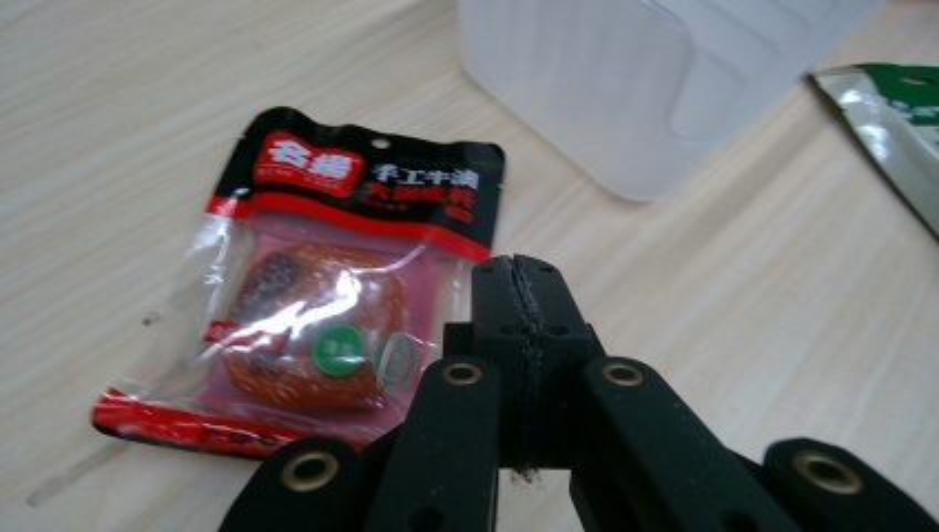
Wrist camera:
Relative to where the green snack packet is, is the orange-brown snack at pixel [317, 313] farther from the lens or closer to it? Answer in JSON.
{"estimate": "closer"}

Compared with the orange-brown snack, is the green snack packet further right or left in the photo? Answer in JSON.
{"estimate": "right"}

From this view, does the orange-brown snack appear narrower than 1.1 inches? Answer in JSON.
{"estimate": false}

Moving the green snack packet toward the orange-brown snack: up or down, as seen in the picture? Answer in JSON.
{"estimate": "down"}

